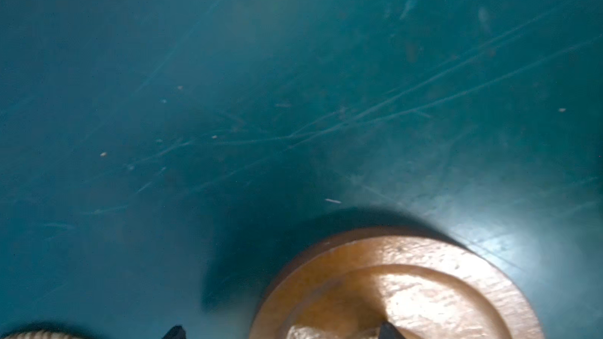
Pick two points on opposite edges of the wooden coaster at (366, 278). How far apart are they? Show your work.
Actual size ≈ 9.3 cm
Edge pixels: (258, 310), (532, 310)
Size in the image = 532 - 258 = 274 px
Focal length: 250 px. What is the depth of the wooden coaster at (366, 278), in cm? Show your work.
Distance from the camera = focal length · actual size / size in the image = 250 · 9.3 / 274 = 8.5 cm
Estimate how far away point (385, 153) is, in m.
0.088
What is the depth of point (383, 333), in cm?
8.6
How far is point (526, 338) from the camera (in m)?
0.087
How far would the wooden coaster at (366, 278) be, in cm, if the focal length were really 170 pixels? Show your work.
Distance from the camera = focal length · actual size / size in the image = 170 · 9.3 / 274 = 5.8 cm
